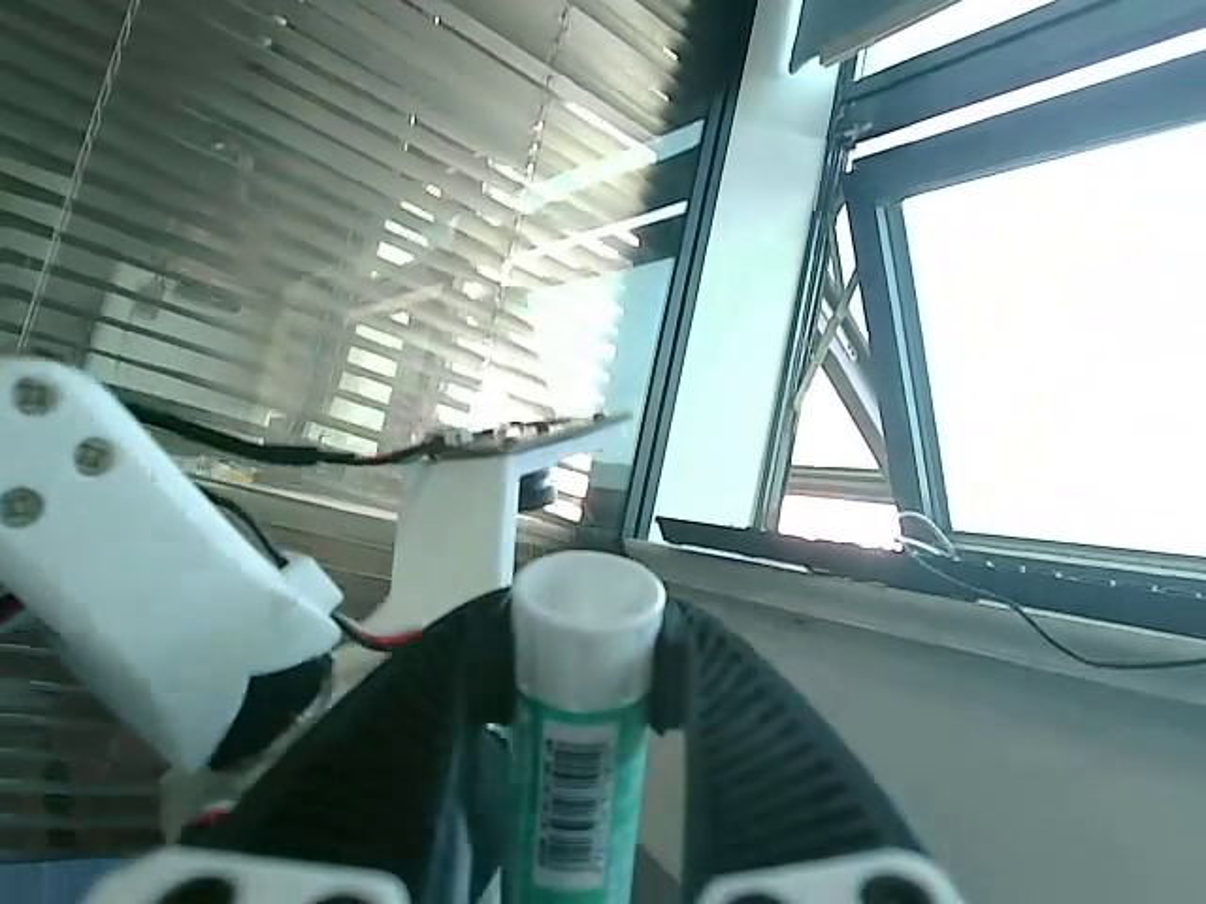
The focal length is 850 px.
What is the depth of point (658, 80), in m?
0.838
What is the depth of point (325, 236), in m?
0.658
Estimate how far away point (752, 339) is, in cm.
89.1
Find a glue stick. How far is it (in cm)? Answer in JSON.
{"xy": [586, 737], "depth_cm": 11.7}
